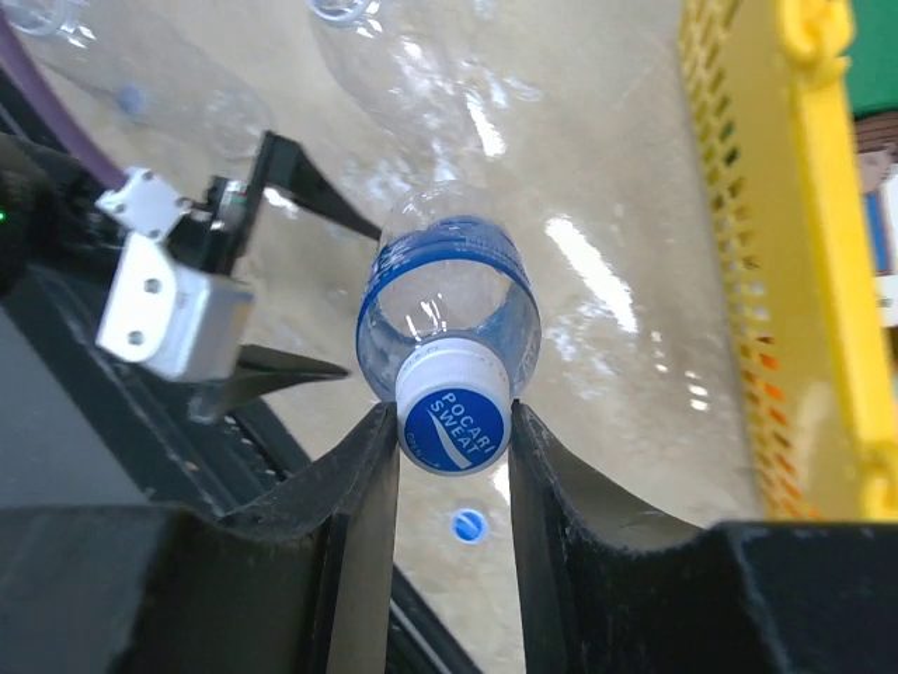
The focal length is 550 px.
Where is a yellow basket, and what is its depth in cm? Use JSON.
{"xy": [765, 63], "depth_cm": 23.7}
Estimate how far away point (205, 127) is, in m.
0.47
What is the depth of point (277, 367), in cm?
31.8
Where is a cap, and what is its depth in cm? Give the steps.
Pixel: (453, 392)
Opposite edges: (453, 337), (453, 475)
Apparent size = 475 - 337 = 138 px
Actual size ≈ 3.5 cm
Depth = focal length · actual size / apparent size = 550 · 3.5 / 138 = 13.9 cm
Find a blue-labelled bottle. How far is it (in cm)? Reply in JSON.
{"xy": [446, 333], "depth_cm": 14.9}
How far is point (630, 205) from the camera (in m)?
0.42
